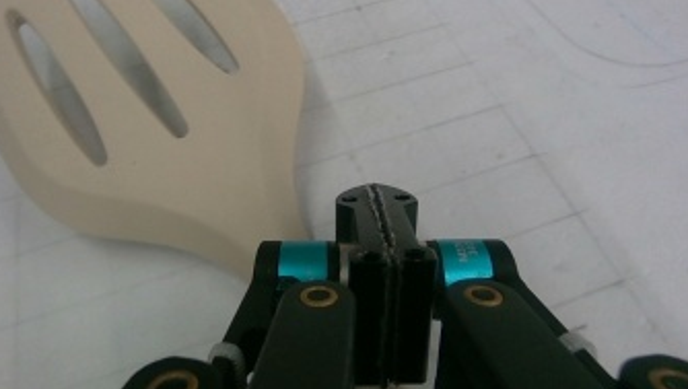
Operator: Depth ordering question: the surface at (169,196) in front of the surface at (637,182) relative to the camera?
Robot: Yes.
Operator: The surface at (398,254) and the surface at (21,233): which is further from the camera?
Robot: That's the surface at (21,233).
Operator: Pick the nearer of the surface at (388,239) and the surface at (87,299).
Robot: The surface at (388,239) is closest.
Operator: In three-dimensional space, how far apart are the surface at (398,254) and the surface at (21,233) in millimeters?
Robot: I'd say 103 millimetres.
